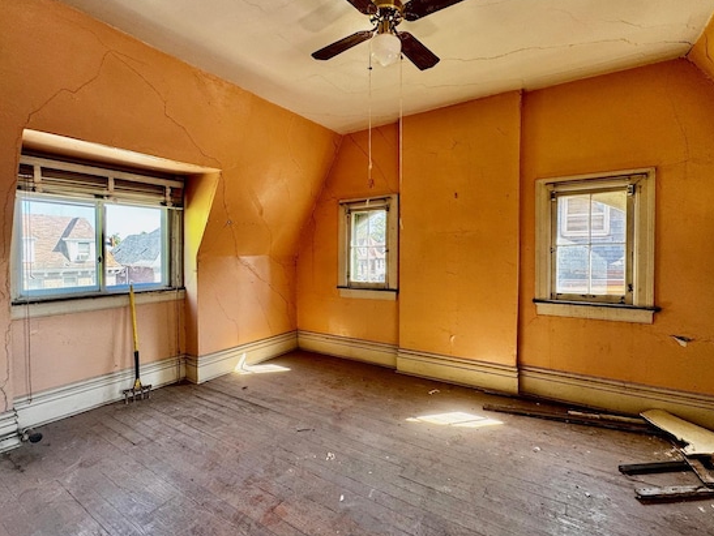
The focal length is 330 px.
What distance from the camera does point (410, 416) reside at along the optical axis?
2687 millimetres

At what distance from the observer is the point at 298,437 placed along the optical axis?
2388mm

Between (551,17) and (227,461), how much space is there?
337 centimetres

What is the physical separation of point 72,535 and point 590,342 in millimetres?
3502

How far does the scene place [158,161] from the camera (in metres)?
2.79

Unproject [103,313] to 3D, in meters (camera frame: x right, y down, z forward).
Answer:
(-2.20, 0.39, 2.94)

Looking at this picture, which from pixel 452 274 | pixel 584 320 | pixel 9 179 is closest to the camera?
pixel 9 179

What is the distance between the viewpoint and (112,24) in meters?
2.01

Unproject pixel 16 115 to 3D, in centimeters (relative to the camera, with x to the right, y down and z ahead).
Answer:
(-199, -89, 196)

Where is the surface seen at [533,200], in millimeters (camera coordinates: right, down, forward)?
(1573, -607, 2921)

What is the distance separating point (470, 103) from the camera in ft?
10.2

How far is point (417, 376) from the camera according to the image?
3.51 metres

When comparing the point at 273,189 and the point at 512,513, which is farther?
the point at 273,189

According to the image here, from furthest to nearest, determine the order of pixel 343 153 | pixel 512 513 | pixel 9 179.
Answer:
pixel 343 153 → pixel 9 179 → pixel 512 513

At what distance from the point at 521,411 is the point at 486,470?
87cm

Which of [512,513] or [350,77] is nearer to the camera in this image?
[512,513]

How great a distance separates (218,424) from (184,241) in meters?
1.88

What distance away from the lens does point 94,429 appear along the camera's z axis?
251 centimetres

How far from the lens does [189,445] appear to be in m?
2.30

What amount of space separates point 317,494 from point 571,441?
69.3 inches

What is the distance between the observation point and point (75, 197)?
9.01ft

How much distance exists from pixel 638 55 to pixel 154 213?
4.31 m

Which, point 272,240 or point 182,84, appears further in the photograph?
point 272,240
